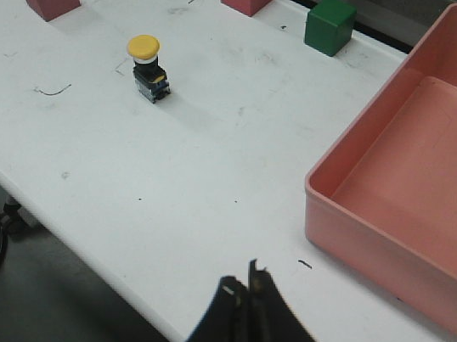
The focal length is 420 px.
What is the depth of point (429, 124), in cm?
50.6
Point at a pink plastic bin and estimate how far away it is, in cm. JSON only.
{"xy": [409, 194], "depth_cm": 45.7}
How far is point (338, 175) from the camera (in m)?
0.434
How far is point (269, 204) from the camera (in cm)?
45.8
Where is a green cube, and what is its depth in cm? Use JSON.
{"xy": [330, 20], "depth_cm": 54.2}
